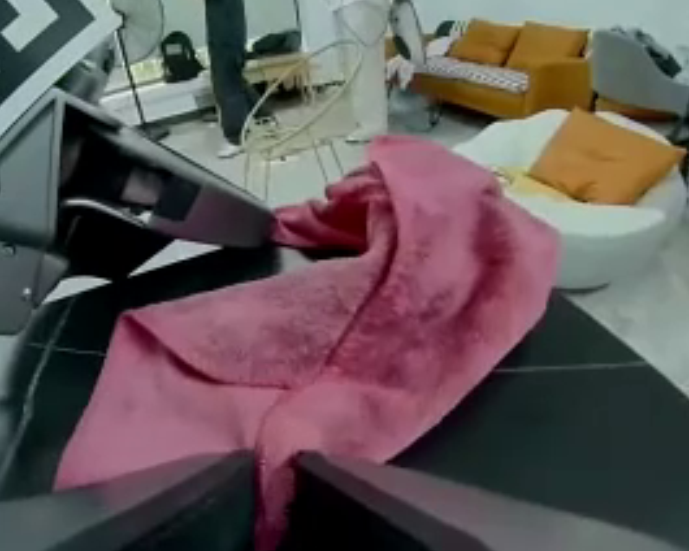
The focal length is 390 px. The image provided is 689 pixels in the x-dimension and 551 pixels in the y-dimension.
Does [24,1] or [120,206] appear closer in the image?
[24,1]

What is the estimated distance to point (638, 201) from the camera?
1.18 metres

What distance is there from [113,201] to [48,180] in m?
0.03

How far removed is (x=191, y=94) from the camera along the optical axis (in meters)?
3.30

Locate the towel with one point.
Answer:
(354, 310)

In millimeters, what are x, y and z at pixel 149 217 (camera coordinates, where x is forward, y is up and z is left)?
(147, 24, 79)

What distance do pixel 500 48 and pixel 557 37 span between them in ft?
1.56

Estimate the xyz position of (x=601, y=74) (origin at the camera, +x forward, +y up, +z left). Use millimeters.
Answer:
(1447, 823, -1115)

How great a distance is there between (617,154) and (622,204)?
0.727ft

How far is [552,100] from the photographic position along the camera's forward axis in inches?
83.59

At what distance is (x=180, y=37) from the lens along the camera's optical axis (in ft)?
9.84

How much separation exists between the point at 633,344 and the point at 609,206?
43.5cm

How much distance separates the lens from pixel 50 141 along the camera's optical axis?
0.329 ft

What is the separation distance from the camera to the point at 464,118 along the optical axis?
2796 mm

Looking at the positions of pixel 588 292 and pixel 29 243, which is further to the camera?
pixel 588 292

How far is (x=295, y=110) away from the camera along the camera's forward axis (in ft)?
10.66

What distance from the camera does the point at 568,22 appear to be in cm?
227.2

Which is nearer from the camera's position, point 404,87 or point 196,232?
point 196,232
